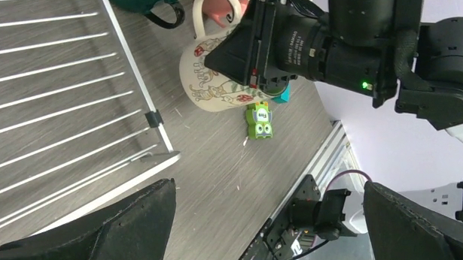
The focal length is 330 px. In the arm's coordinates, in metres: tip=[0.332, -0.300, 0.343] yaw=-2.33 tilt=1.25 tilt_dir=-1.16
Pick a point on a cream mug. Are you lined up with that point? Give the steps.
Cream mug: at (214, 92)
Where the gripper would land if lowered vertically: (48, 198)
Gap right in the image ≈ 0.131 m
Gap up in the image ≈ 0.130 m
Image right, in the arm's axes = (cos(yaw), sin(yaw)) = (cos(-2.33), sin(-2.33)) = (-0.688, -0.725)
Image up, in the arm's axes = (-sin(yaw), cos(yaw)) = (0.725, -0.688)
Move = gap right * image right + gap up * image up = 0.131 * (-0.688, -0.725) + 0.130 * (0.725, -0.688) = (0.004, -0.184) m
Target = tip + move = (0.332, -0.300) + (0.004, -0.184) = (0.336, -0.484) m
Distance to move = sqrt(0.004^2 + (-0.184)^2) = 0.184 m
Lined up (within 0.02 m)? 0.184 >= 0.02, so no
